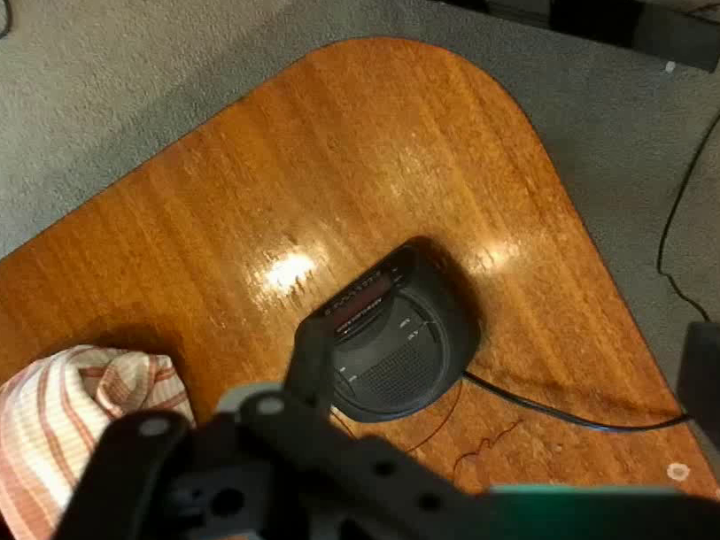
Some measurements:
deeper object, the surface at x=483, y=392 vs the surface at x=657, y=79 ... the surface at x=657, y=79
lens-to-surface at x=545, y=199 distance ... 47cm
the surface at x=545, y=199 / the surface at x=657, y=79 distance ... 80cm
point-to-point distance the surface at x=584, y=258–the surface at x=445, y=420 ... 17cm
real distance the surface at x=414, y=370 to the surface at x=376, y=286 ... 7cm
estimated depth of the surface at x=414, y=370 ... 47cm
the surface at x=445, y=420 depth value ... 53cm
